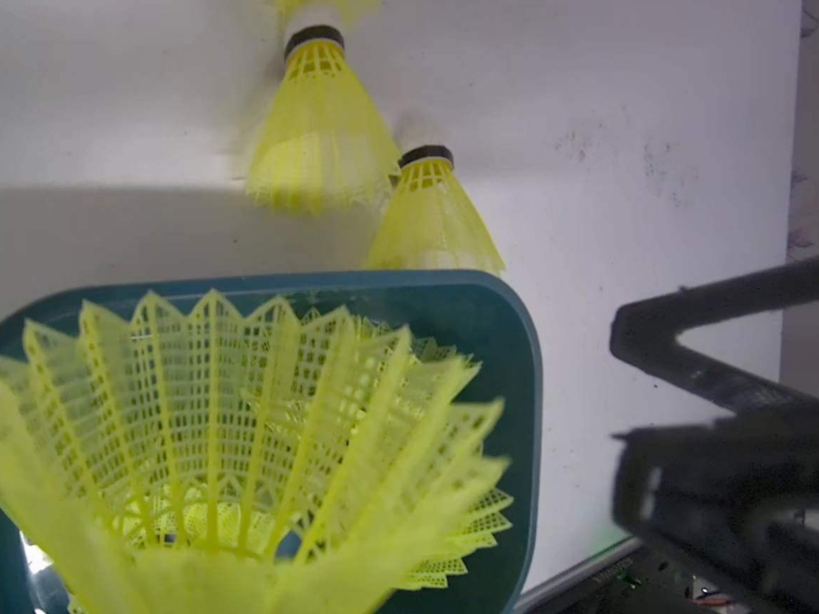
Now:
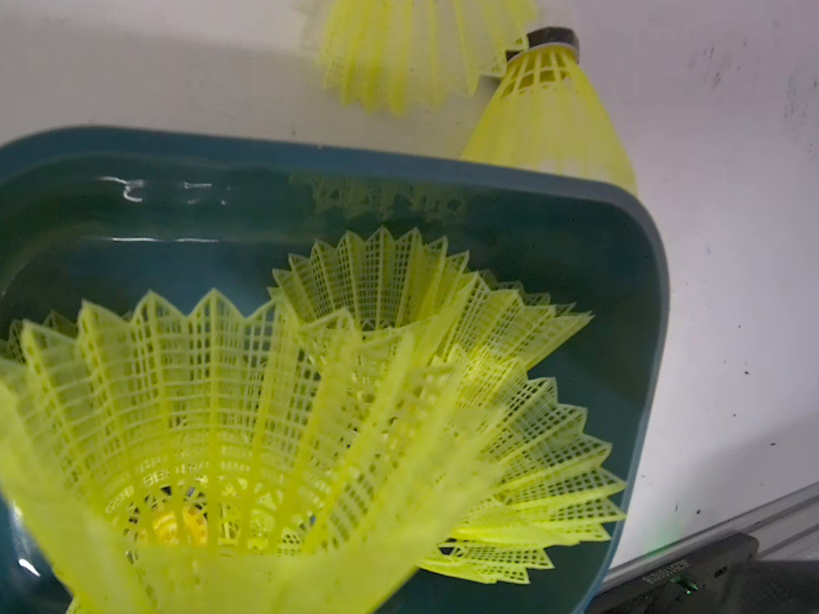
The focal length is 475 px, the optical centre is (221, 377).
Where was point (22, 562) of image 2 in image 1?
[38, 611]
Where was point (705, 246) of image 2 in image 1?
[597, 286]
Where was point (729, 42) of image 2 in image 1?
[586, 126]
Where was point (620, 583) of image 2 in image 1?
[574, 584]
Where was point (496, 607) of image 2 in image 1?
out of view
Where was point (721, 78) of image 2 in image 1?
[585, 154]
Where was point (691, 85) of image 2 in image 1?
[560, 163]
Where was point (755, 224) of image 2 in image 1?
[637, 263]
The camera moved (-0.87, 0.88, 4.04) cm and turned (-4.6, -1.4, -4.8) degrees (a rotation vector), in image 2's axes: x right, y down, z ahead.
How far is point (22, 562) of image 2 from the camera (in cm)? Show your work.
Same point in image 1: (38, 611)
Lens distortion: small, but non-square pixels can throw off triangulation
Estimated depth: about 16.8 cm
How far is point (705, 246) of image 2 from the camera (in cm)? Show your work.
Same point in image 1: (597, 286)
Lens distortion: small, but non-square pixels can throw off triangulation
Estimated depth: about 27.0 cm
